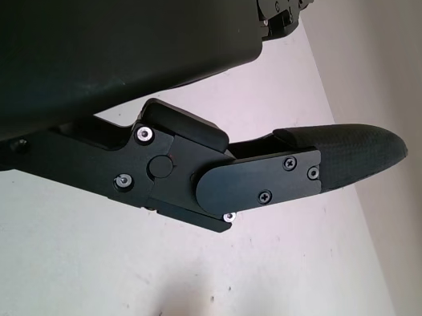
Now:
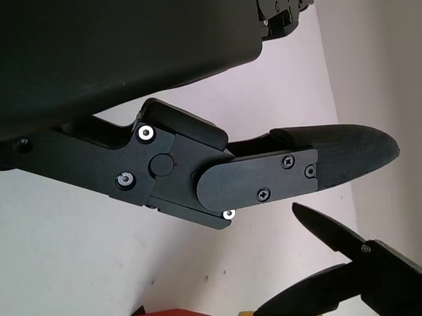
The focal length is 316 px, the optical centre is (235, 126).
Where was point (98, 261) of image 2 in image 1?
[104, 307]
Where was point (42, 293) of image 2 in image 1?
out of view
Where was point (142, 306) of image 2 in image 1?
out of view
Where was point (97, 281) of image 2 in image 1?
out of view
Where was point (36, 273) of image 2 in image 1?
out of view
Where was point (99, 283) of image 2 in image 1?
out of view
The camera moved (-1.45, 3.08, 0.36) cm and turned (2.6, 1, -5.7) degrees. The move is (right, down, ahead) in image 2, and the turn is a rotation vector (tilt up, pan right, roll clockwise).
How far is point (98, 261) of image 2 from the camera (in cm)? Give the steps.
Match in image 1: (104, 307)
Lens distortion: small
Corrected for the turn = (104, 307) rotated by (-2.6, -1, 5.7) degrees = (75, 313)
Disparity in y = 313 - 261 = 52 px
Pixels from centre = 313 - 126 = 187 px
Depth = (focal length * move down - pixels from centre * move ahead) / disparity = (316 * 3.08 - 187 * 0.36) / 52 = (973.28 - 67.32) / 52 = 905.96 / 52 = 17.4 cm
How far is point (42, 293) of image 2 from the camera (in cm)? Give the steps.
Match in image 1: out of view, so can't triangulate
Estimated depth ~ 14.6 cm
